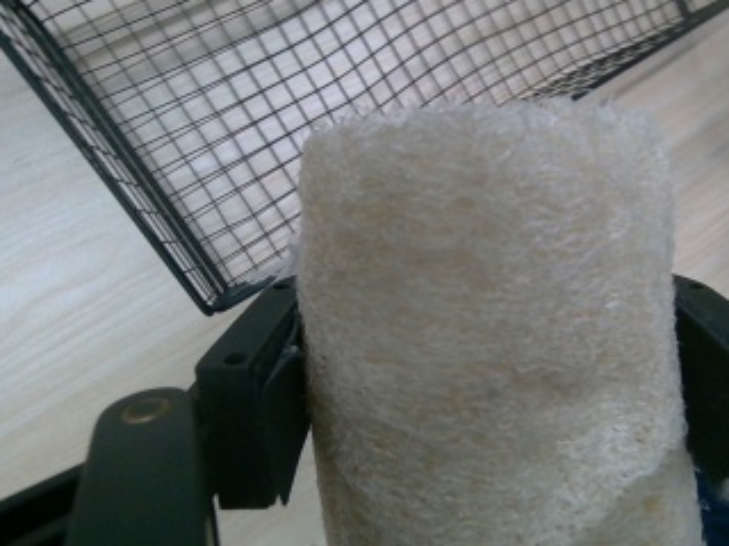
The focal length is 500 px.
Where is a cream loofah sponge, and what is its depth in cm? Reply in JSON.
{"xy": [488, 331], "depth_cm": 6.6}
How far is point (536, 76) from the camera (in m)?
0.31
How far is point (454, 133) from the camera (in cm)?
6.2
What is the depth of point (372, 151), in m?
0.07
